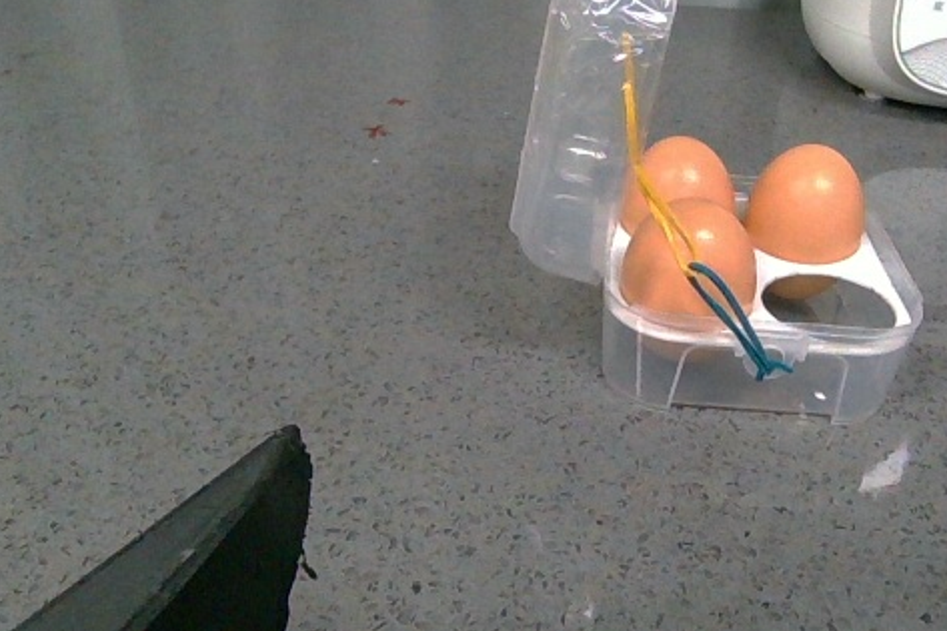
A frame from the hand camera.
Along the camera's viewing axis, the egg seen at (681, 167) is 27.1cm out.
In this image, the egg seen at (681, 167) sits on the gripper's right.
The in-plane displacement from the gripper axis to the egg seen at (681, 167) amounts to 3.2cm right and 3.1cm down.
